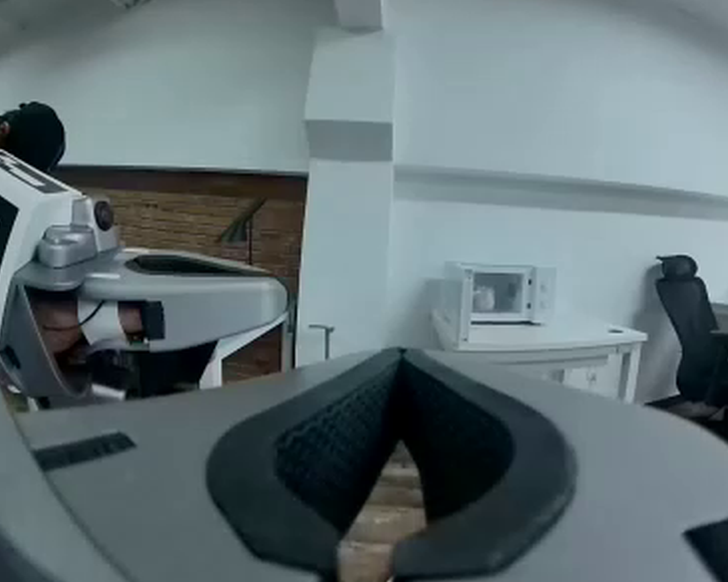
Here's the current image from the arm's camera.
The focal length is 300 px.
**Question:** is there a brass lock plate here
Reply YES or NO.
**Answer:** NO

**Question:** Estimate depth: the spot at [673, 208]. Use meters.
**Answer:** 1.310 m

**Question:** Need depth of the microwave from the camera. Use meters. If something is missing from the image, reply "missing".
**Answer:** 1.278 m

